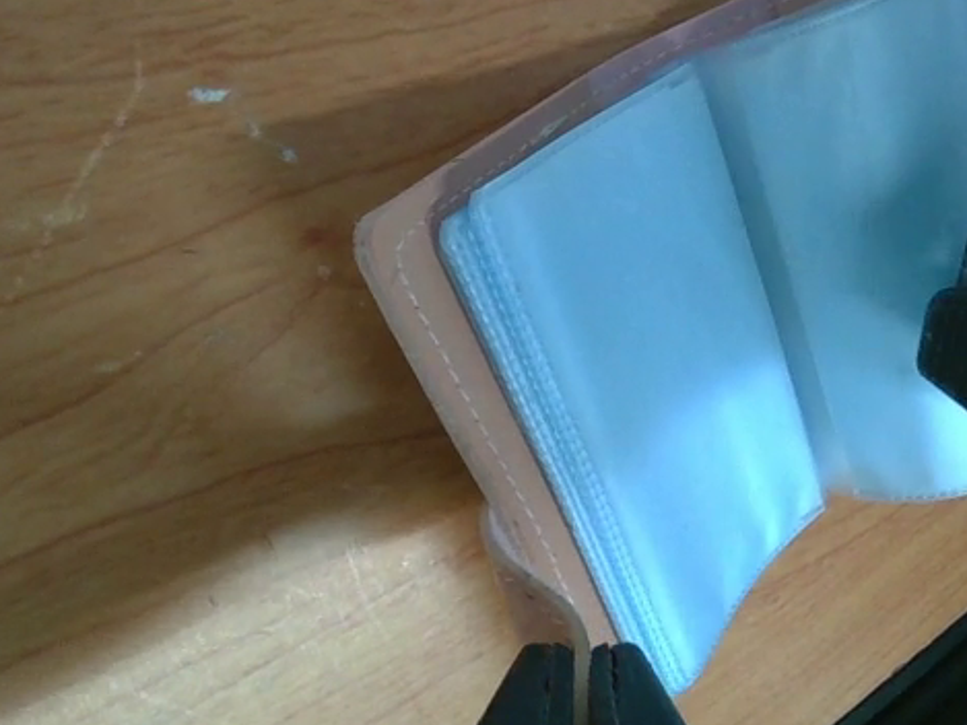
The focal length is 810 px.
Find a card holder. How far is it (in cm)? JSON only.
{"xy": [656, 299], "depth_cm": 13.2}
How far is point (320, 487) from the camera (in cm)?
12.4
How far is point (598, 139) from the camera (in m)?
0.12
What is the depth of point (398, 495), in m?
0.13
